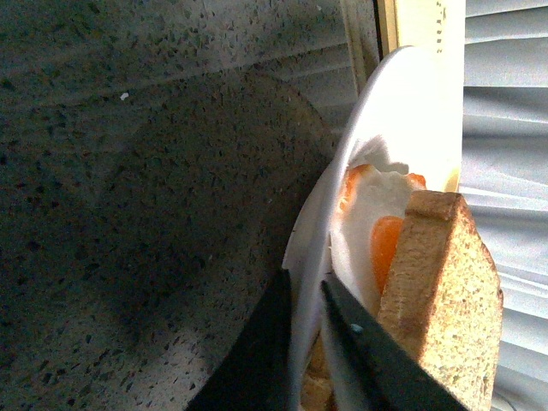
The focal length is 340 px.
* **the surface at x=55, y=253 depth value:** 69 mm.
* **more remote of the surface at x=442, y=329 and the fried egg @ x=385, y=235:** The fried egg @ x=385, y=235.
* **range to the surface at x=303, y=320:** 88 mm.
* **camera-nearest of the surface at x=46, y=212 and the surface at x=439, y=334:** The surface at x=46, y=212.
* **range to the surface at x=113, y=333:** 82 mm.
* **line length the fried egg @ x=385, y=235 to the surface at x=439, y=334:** 43 mm.
